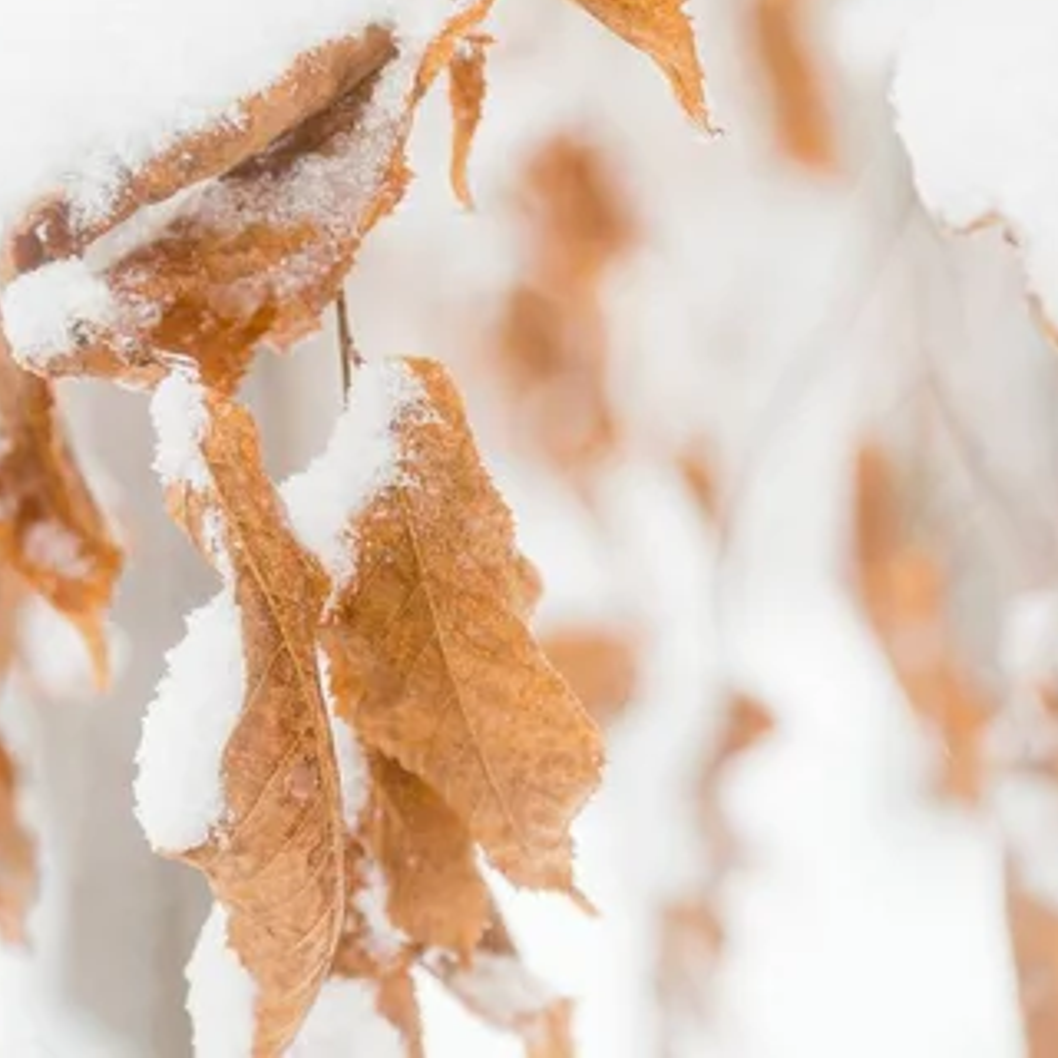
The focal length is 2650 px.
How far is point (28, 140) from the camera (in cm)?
27.2
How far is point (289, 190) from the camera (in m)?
0.270
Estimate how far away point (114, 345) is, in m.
0.265
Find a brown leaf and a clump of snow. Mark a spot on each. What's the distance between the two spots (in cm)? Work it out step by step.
Brown leaf: pixel (457, 646), depth ≈ 28.1 cm
Clump of snow: pixel (137, 44), depth ≈ 27.7 cm
Offset in the image plane ≈ 7.1 cm
Depth offset = 28.1 − 27.7 = 0.4 cm
Total distance = √(offset in the image plane² + depth offset²) = √(7.1² + 0.4²) = 7.1 cm
